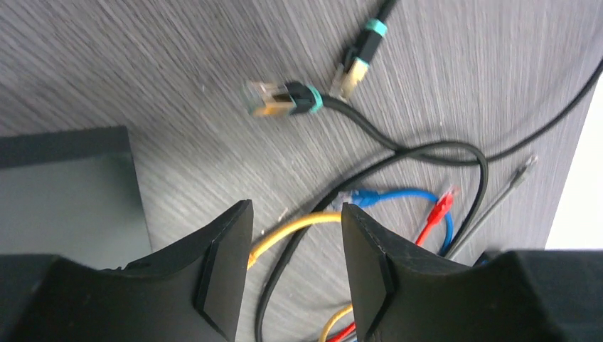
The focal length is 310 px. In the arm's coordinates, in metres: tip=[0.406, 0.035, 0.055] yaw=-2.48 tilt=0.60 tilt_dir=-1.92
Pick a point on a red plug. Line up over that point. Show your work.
Red plug: pixel (442, 206)
Where the gripper would land: (260, 171)
Offset right in the picture: about 0.173 m
Offset up in the picture: about -0.087 m
Picture right, in the arm's axes = (cos(yaw), sin(yaw)) = (cos(-2.48), sin(-2.48)) = (-0.789, -0.614)
Picture up, in the arm's axes = (-sin(yaw), cos(yaw)) = (0.614, -0.789)
Move = offset right * picture right + offset up * picture up = 0.173 * (-0.789, -0.614) + (-0.087) * (0.614, -0.789) = (-0.190, -0.038) m
Target = tip + move = (0.406, 0.035) + (-0.190, -0.038) = (0.216, -0.003) m
Length of the move = sqrt((-0.190)^2 + (-0.038)^2) = 0.194 m
Lined up already (within 0.02 m)? 0.194 >= 0.02, so no
